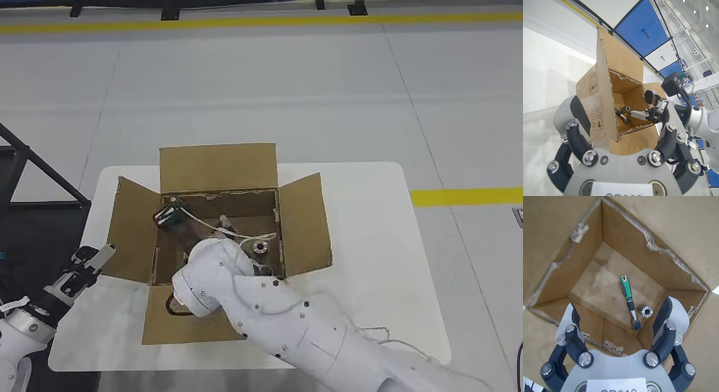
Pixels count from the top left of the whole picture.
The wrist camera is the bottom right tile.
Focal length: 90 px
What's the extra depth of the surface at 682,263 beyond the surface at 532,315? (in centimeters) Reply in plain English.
With the surface at 532,315 set to zero depth, the surface at 682,263 sits at 3.5 cm.
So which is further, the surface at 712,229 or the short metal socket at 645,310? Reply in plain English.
Between the surface at 712,229 and the short metal socket at 645,310, the greater distance from the camera belongs to the short metal socket at 645,310.
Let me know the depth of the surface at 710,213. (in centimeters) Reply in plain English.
The surface at 710,213 appears at a camera distance of 13.7 cm.
